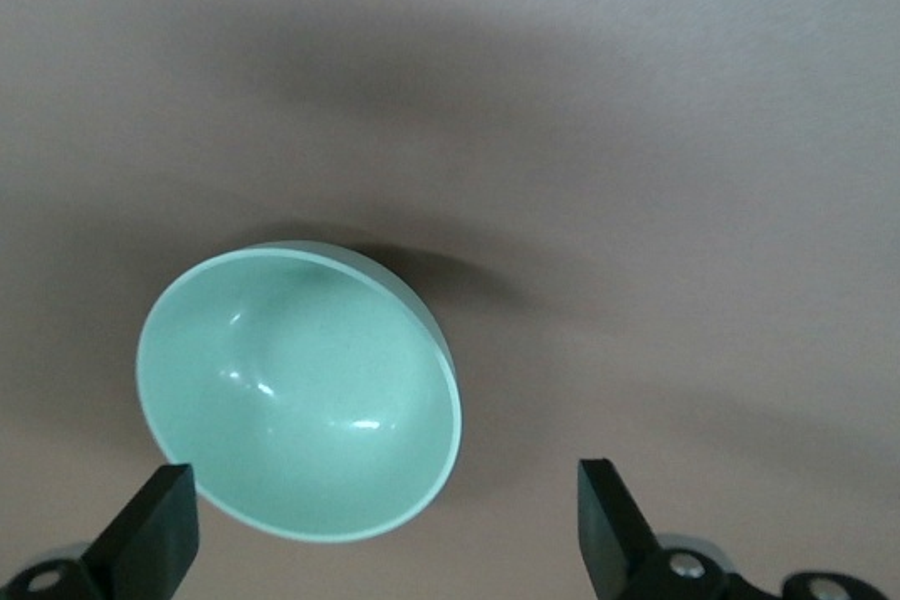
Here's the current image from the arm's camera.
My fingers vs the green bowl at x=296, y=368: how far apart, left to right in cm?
left: 5.2
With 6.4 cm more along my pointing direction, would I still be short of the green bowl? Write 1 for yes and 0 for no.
1
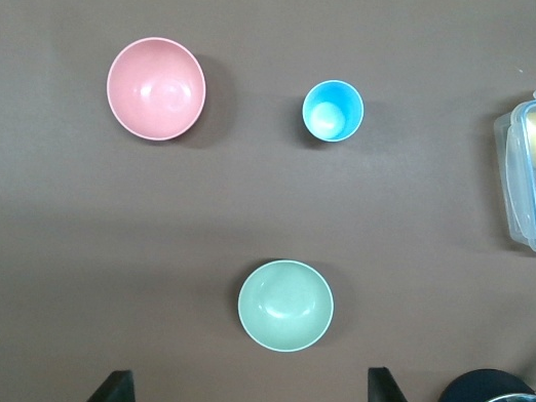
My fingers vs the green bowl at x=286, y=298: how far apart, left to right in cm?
right: 2.8
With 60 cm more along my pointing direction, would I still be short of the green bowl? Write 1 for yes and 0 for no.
0
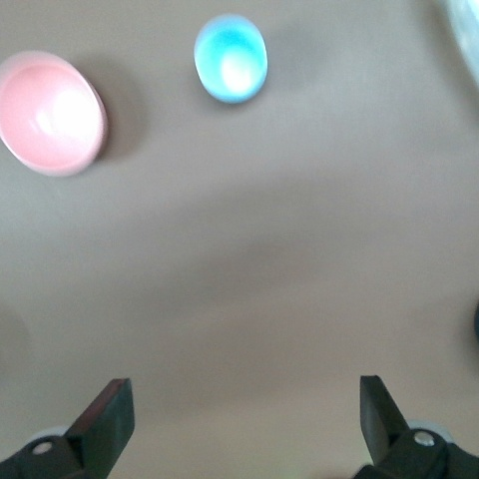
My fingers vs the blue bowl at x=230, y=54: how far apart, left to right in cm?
left: 4.0
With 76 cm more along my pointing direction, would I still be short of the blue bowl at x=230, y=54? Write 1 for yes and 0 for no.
0
